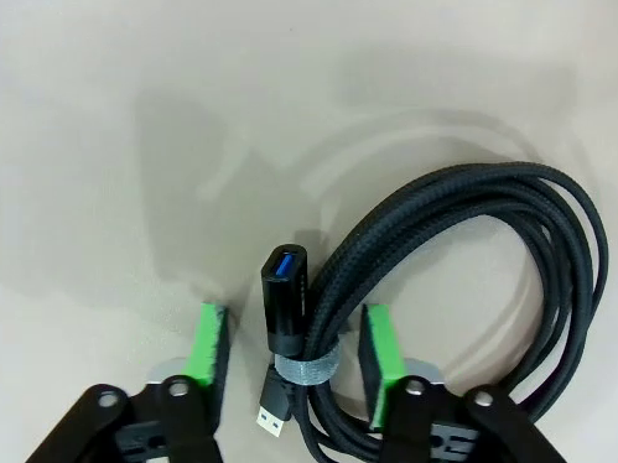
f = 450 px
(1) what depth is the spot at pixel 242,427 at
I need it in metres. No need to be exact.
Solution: Somewhere near 0.18 m.
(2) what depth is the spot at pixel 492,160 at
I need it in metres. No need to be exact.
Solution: Somewhere near 0.14 m.
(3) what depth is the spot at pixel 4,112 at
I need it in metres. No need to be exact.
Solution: Somewhere near 0.11 m.
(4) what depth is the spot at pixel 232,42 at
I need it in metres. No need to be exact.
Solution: Somewhere near 0.12 m.
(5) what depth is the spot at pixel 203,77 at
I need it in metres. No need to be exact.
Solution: Somewhere near 0.12 m.
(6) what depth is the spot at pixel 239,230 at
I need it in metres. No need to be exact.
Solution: Somewhere near 0.14 m.
